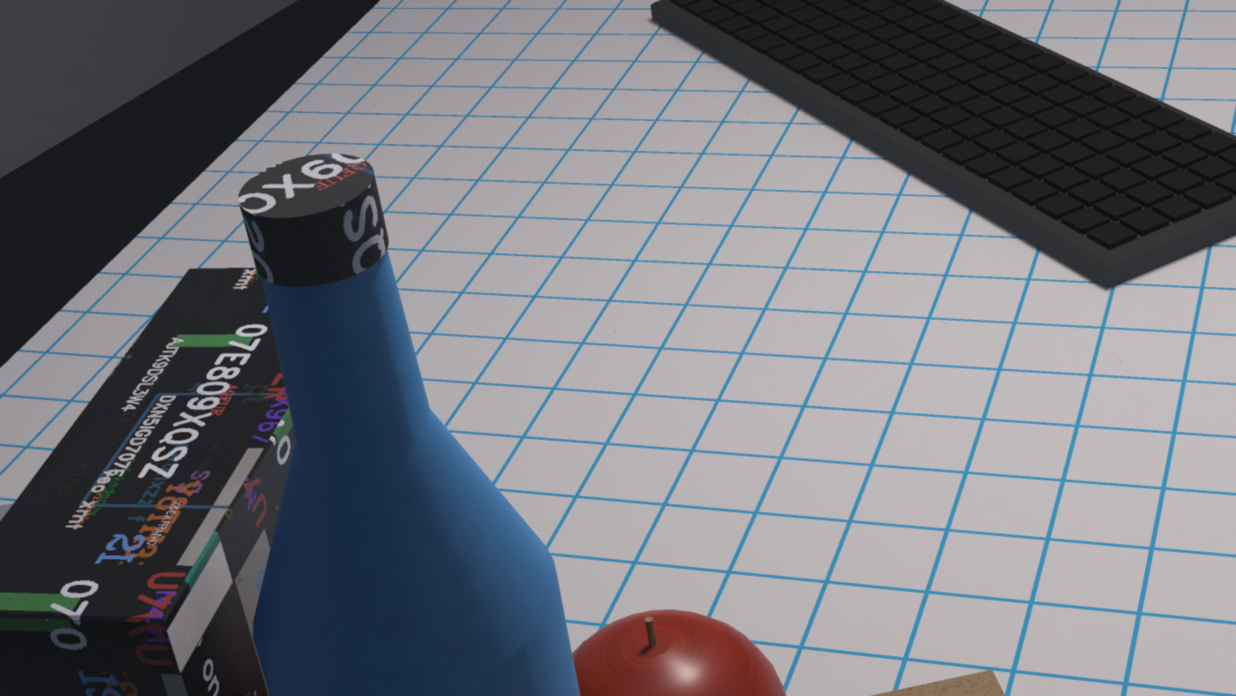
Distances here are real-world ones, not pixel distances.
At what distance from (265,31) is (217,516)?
3438mm

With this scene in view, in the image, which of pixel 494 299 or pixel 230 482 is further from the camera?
pixel 494 299

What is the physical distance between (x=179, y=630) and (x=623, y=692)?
7.26 inches

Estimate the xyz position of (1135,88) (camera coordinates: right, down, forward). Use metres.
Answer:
(0.280, -0.140, 1.116)

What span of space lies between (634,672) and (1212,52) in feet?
2.12

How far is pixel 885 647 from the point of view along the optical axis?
2.473 ft

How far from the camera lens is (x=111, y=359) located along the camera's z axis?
1.01 metres

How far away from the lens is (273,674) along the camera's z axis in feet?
1.61

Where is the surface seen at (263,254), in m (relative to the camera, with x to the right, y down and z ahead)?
(-0.077, -0.020, 0.447)

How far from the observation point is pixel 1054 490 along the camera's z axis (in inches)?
32.31

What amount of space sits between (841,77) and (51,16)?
260.5 cm

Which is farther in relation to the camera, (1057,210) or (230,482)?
(1057,210)

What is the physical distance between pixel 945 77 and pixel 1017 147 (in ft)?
0.32

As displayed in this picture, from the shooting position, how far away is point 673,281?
39.58 inches

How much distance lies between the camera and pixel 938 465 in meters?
0.85

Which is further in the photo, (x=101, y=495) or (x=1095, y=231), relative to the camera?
(x=1095, y=231)

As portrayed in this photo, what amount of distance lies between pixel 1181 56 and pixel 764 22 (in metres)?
0.24

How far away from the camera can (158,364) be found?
59.5 cm

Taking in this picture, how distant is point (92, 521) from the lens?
1.740ft

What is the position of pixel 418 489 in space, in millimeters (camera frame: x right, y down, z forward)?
(-46, 32, 474)

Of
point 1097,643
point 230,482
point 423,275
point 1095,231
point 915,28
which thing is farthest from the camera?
point 915,28

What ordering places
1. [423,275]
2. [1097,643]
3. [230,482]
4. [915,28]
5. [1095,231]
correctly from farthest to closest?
[915,28] → [423,275] → [1095,231] → [1097,643] → [230,482]

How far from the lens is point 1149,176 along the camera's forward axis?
99.6 centimetres
